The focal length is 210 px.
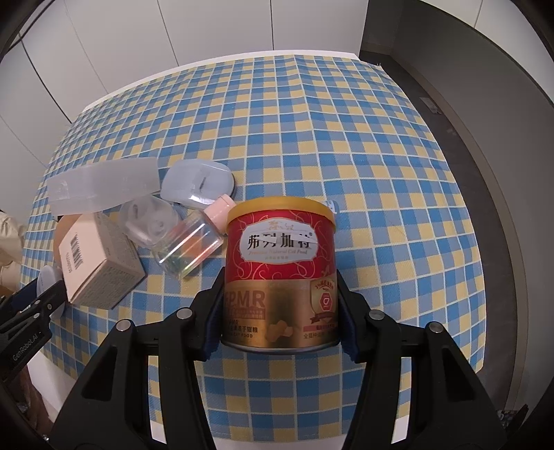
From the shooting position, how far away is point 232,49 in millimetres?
750

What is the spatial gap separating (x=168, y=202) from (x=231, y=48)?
38.73 inches

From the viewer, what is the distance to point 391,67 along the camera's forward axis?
1.06 m

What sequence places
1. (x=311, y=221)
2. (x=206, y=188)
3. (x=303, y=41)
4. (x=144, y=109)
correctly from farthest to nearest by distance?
(x=303, y=41)
(x=144, y=109)
(x=206, y=188)
(x=311, y=221)

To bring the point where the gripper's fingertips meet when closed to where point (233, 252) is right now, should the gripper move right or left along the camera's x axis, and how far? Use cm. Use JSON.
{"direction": "left", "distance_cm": 2.0}

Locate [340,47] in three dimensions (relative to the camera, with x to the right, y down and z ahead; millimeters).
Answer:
(310, -839, 764)

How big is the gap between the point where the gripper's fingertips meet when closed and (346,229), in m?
0.06

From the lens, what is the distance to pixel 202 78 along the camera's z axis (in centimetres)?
22.7

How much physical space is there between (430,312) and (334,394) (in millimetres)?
97

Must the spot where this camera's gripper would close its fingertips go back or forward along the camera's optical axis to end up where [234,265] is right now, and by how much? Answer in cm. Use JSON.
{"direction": "back", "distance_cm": 4.1}

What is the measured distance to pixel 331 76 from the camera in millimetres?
216

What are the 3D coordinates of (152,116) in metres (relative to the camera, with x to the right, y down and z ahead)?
(-0.148, -0.120, 0.200)

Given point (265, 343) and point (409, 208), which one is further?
point (409, 208)

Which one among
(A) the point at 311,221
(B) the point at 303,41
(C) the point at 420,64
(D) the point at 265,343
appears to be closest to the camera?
(D) the point at 265,343

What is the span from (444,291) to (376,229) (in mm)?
82

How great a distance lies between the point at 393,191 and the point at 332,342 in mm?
135

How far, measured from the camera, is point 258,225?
8.9 centimetres

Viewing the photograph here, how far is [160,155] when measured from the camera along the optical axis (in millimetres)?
177

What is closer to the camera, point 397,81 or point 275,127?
point 275,127

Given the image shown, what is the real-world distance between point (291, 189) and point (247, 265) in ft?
0.30

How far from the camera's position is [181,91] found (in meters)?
0.22

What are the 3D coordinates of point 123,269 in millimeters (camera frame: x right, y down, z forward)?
(-115, 38, 127)

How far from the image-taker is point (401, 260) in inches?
5.63

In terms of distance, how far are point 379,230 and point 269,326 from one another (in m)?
0.12

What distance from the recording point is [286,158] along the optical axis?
17.1 centimetres

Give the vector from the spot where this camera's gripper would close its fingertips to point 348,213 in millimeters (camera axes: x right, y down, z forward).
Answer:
(54, -41, 29)
